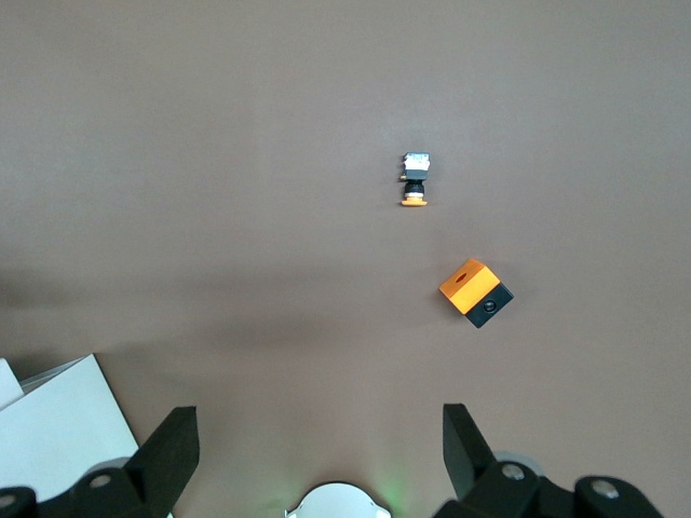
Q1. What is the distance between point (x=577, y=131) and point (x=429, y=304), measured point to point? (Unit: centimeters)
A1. Going straight from point (x=577, y=131) to point (x=429, y=304) covers 35 centimeters.

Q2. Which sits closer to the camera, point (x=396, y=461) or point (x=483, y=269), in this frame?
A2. Comparing how far point (x=396, y=461) and point (x=483, y=269) are from the camera, the nearer is point (x=483, y=269).

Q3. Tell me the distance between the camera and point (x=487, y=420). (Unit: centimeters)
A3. The camera sees point (x=487, y=420) at a depth of 72 centimeters.

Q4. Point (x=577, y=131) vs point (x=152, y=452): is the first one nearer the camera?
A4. Nope.

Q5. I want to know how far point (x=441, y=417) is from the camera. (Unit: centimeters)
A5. The camera depth at point (x=441, y=417) is 72 centimeters.

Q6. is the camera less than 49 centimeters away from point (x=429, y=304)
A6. Nope.

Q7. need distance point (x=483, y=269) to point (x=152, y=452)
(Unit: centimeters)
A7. Taking depth into account, point (x=483, y=269) and point (x=152, y=452) are 54 centimeters apart.

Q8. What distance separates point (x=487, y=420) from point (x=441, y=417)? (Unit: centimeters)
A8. Going straight from point (x=487, y=420) to point (x=441, y=417) covers 8 centimeters.

